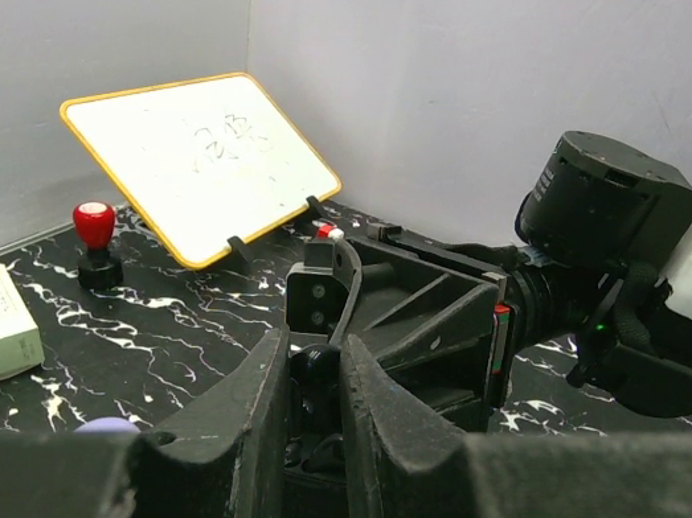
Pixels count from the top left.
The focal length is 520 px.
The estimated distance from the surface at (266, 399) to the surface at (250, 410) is 0.6 centimetres.
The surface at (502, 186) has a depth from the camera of 65.1 centimetres.
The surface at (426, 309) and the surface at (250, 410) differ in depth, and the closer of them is the surface at (250, 410).
